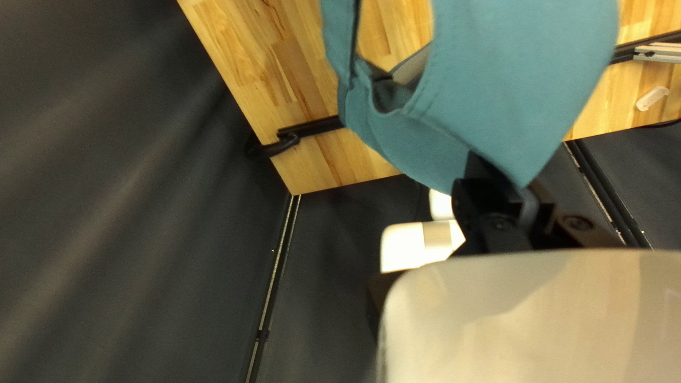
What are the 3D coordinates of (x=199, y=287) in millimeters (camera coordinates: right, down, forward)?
(-249, 187, 676)

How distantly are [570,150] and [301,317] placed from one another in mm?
762

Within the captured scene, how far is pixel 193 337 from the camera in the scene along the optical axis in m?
0.643

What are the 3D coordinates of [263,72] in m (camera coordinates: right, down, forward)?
(-0.129, -0.191, 0.644)

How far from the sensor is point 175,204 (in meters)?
0.634

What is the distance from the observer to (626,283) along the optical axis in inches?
2.79

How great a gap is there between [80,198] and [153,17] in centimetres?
33.0

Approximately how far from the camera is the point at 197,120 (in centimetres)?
71.7

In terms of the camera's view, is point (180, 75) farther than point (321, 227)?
No

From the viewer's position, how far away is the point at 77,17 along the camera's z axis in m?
0.484

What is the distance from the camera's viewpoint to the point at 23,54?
41.6 cm

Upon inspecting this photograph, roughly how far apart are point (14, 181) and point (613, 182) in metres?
1.056

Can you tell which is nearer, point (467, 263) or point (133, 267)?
point (467, 263)

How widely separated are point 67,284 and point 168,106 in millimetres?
319

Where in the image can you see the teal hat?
(478, 90)

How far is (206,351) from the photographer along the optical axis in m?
0.680

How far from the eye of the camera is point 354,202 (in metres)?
1.077

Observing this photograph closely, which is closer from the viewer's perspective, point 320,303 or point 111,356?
point 111,356
